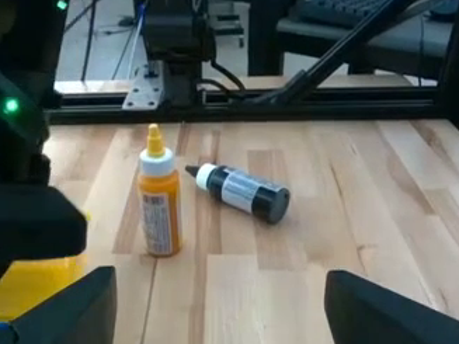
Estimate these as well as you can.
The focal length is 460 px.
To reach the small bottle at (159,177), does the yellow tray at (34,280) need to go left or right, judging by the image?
right

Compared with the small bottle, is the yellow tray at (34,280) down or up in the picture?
down

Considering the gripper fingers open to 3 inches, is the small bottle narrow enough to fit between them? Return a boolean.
true

